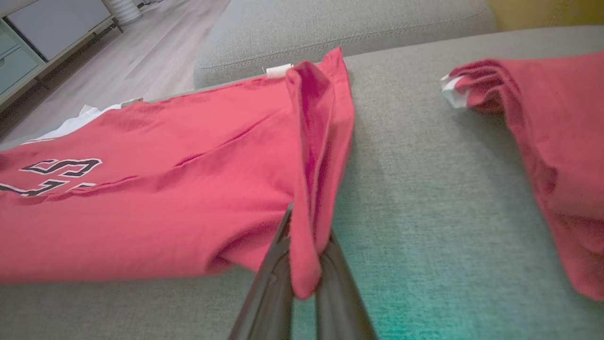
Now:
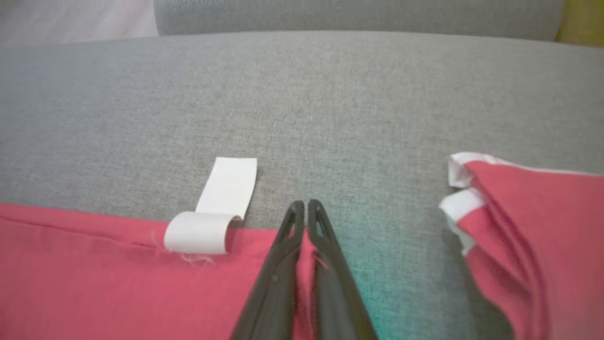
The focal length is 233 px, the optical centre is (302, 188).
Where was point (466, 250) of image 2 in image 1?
[465, 103]
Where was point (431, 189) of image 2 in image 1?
[435, 101]
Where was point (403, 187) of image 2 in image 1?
[417, 104]
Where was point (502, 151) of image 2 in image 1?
hidden
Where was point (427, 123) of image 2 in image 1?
[420, 76]
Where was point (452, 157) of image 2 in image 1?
[441, 80]
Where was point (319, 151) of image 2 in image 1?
[355, 101]
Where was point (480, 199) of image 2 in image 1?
[462, 75]
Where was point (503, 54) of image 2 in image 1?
[457, 42]
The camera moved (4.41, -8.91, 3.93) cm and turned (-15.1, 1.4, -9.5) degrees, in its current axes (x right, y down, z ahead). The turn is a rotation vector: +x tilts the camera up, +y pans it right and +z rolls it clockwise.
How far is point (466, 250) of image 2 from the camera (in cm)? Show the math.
Match in image 1: (465, 103)
Lens distortion: small
Without the rotation = (465, 103) rotated by (15.1, -1.4, 9.5) degrees = (495, 60)
Disparity in y = 60 − 250 = -190 px
Pixels from centre = 60 − 188 = -128 px
Depth = (focal length × move down − pixels from centre × move ahead) ÷ disparity = (233 × (-8.91) − (-128) × 3.93) ÷ (-190) = (-2076.03 − (-503.04)) ÷ (-190) = -1572.99 ÷ (-190) = 8.3 cm
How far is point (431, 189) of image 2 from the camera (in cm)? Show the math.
Match in image 1: (435, 101)
Lens distortion: small
Without the rotation = (435, 101) rotated by (15.1, -1.4, 9.5) degrees = (464, 51)
Disparity in y = 51 − 189 = -138 px
Pixels from centre = 51 − 188 = -137 px
Depth = (focal length × move down − pixels from centre × move ahead) ÷ disparity = (233 × (-8.91) − (-137) × 3.93) ÷ (-138) = (-2076.03 − (-538.41)) ÷ (-138) = -1537.62 ÷ (-138) = 11.1 cm
